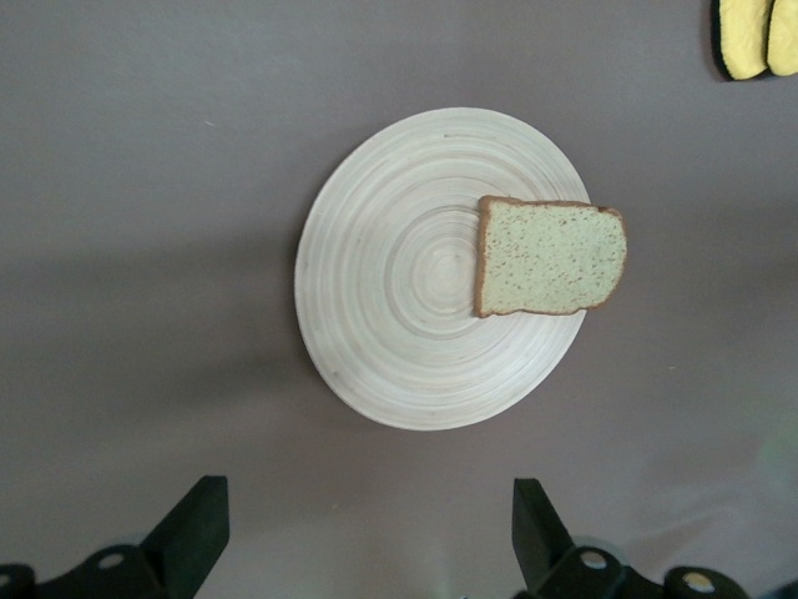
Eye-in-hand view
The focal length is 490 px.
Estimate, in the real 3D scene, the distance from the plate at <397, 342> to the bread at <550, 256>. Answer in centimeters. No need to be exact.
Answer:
17 centimeters
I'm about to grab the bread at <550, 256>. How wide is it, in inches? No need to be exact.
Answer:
6 inches
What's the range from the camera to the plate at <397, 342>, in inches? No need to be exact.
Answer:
18 inches
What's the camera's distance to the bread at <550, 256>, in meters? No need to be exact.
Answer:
0.46 meters
